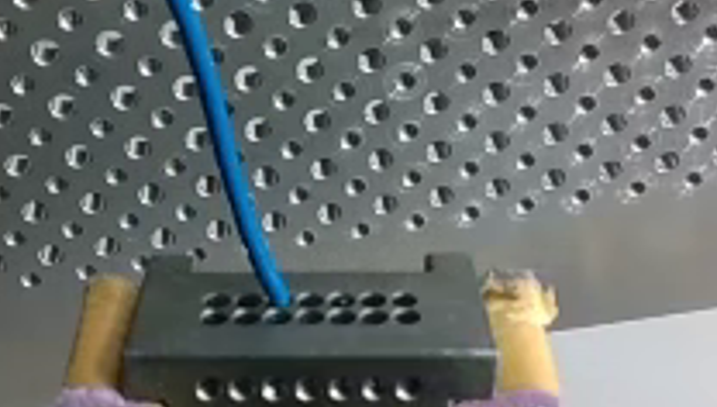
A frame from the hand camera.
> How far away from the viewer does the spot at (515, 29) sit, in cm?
32.9 centimetres.
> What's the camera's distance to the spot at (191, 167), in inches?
13.6 inches.
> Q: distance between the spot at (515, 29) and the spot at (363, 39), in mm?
48 millimetres.
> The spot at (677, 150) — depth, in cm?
36.8 centimetres.
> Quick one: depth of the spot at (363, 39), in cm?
32.4 centimetres.
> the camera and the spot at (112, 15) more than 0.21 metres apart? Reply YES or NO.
YES.
